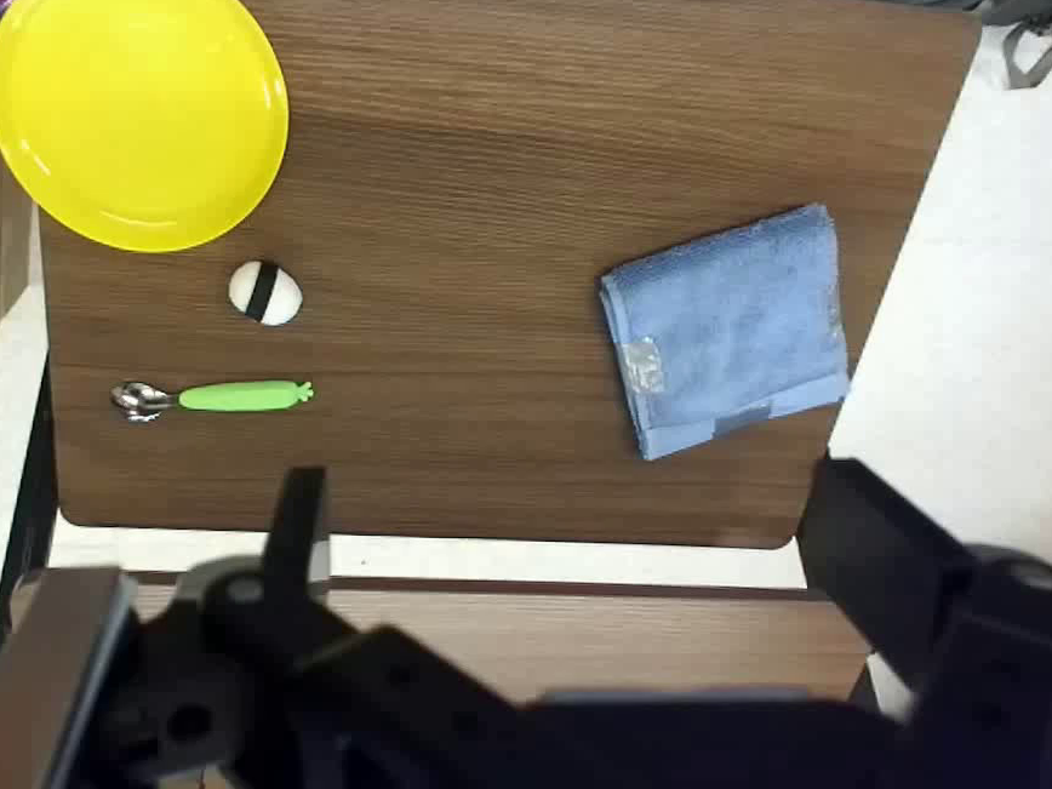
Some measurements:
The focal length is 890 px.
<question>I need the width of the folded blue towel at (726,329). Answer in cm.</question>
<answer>17.1 centimetres.</answer>
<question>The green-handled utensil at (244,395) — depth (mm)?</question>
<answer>661 millimetres.</answer>
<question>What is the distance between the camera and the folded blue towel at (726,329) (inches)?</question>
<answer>25.8 inches.</answer>
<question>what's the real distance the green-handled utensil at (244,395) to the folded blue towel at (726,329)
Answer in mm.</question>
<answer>360 millimetres.</answer>
